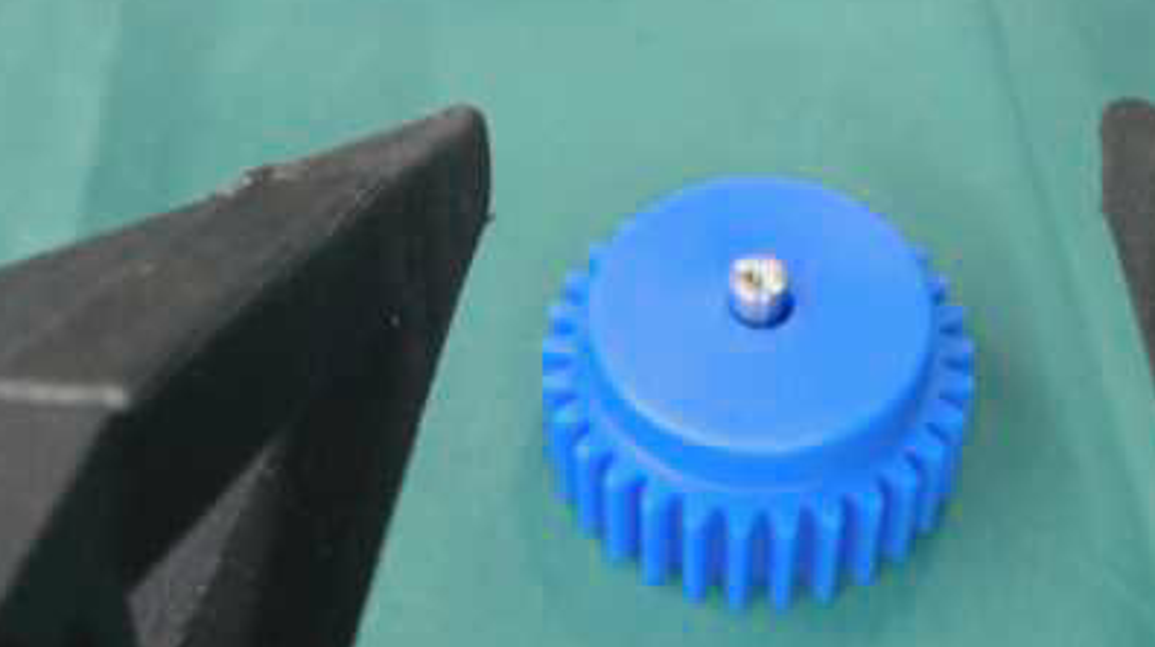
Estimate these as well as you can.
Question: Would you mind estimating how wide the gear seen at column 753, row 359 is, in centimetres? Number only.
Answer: 8.6

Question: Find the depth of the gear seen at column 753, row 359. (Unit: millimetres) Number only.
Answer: 375

